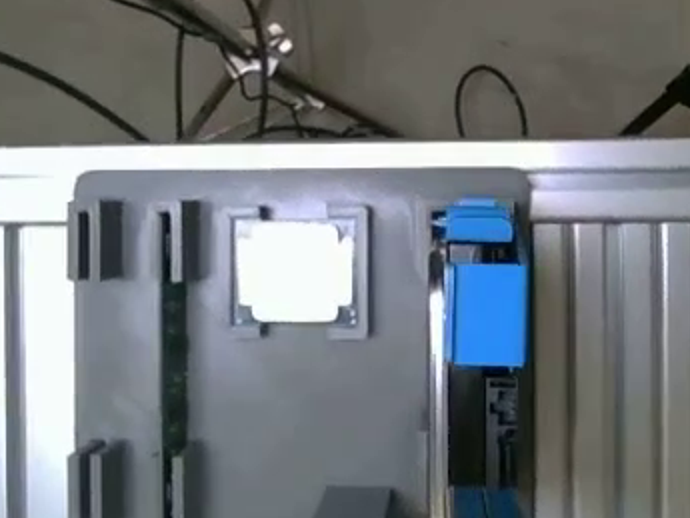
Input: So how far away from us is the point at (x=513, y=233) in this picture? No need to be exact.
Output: 19 centimetres
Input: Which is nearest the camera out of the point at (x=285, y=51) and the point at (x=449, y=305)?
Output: The point at (x=449, y=305)
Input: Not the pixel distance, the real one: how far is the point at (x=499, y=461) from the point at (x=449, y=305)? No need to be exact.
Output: 4 centimetres
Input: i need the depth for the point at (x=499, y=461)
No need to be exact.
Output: 20 centimetres
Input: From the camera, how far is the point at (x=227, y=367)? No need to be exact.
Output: 37 centimetres
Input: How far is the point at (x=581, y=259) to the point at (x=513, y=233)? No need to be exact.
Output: 17 centimetres
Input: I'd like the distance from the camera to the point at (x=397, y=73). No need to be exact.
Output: 116 centimetres
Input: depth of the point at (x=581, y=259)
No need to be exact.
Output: 35 centimetres
